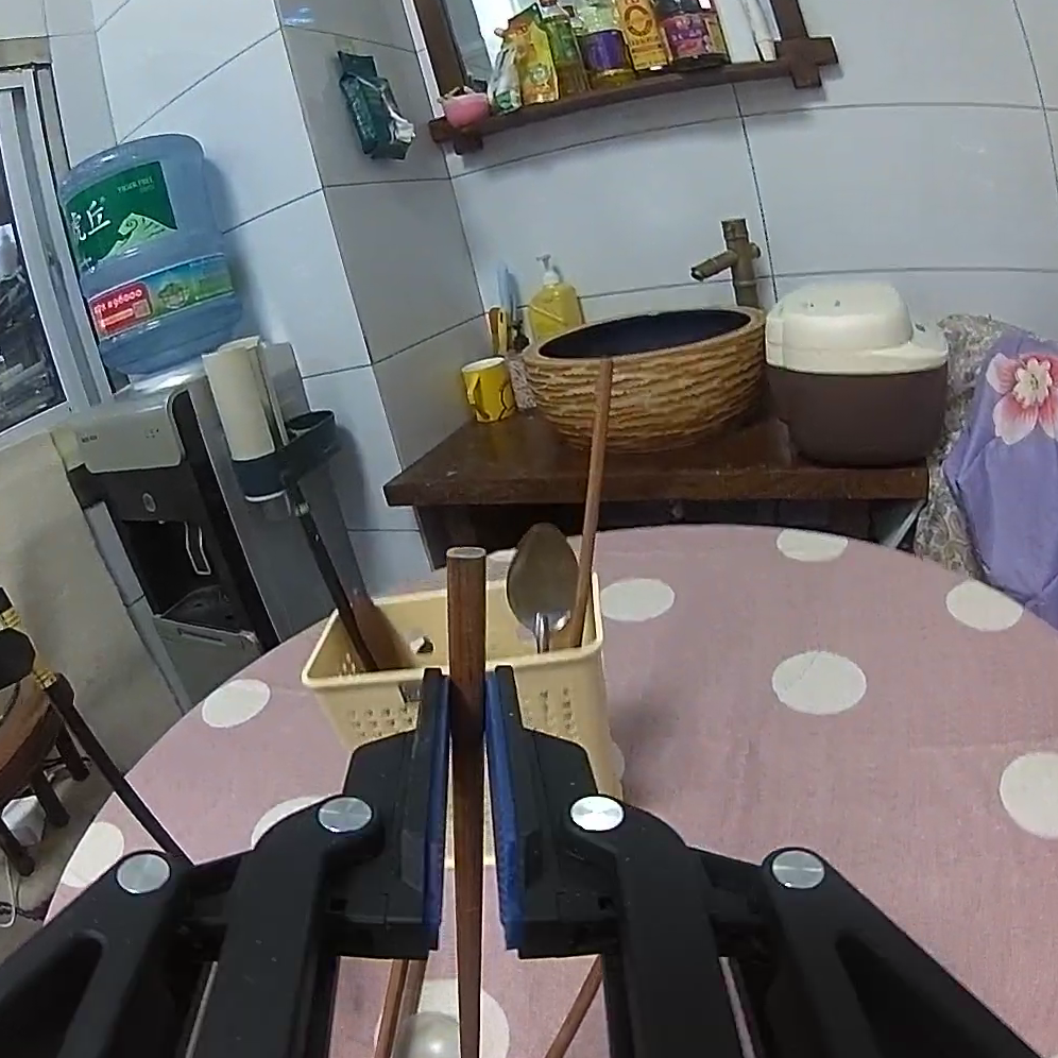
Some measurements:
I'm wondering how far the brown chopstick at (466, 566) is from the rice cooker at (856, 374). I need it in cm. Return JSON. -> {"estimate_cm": 66.4}
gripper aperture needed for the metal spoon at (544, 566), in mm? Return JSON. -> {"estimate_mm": 34}
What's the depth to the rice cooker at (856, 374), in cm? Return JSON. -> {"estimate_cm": 60.5}
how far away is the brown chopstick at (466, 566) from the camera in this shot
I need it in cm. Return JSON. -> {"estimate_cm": 12.2}
